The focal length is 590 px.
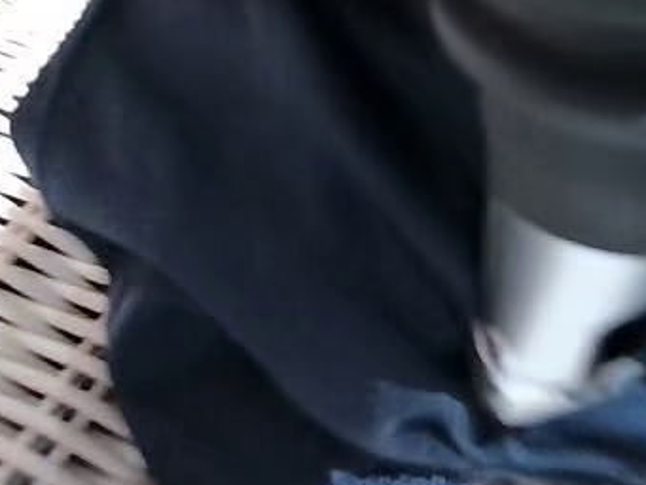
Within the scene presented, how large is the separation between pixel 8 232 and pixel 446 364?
0.111 meters

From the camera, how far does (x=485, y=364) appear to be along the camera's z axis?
0.345 feet

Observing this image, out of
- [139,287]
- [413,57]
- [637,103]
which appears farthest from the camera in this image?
[139,287]

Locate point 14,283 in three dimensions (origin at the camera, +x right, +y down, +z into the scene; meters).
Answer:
(-0.075, 0.010, 0.140)

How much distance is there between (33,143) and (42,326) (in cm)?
4.5

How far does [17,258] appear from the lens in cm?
14.4

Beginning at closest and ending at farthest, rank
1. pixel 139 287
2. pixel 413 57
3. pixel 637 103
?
pixel 637 103
pixel 413 57
pixel 139 287

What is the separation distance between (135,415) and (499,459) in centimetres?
7.5

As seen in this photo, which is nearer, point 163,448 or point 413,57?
point 413,57

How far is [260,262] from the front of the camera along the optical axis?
0.352 ft

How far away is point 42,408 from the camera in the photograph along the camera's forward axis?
129mm

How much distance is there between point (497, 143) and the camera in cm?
7.4

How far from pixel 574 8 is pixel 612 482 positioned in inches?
3.99

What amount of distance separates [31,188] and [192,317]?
0.216ft

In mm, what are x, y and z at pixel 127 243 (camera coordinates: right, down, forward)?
(-39, 0, 116)

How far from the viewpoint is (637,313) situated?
87 mm

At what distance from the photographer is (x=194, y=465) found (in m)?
0.130

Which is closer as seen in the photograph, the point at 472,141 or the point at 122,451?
the point at 472,141

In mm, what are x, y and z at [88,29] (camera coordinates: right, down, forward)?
(-46, -42, 112)

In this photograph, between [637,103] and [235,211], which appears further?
[235,211]

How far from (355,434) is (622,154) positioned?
2.88 inches

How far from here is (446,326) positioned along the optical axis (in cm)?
10.6

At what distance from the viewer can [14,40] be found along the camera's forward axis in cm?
18.1
